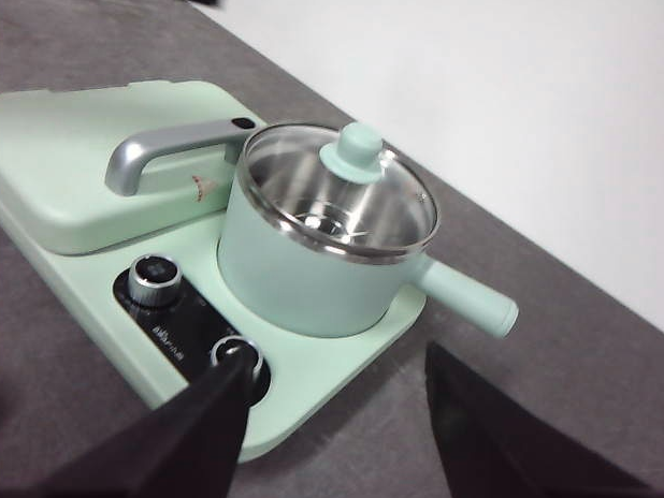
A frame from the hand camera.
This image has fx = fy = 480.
Q: How far away from the viewer does the steamer at pixel (307,272) sit (cm)?
A: 32.0
Q: the depth at the surface at (190,202) (cm)?
A: 39.6
Q: Compute the norm of the vector from the surface at (561,222) to the steamer at pixel (307,272). [cm]
A: 50.5
Q: What depth would a depth sensor at the camera report for the surface at (293,485) (cm)?
A: 33.2
Q: I'd like to know the distance between the surface at (18,206) and the surface at (190,202). [cm]
A: 11.6
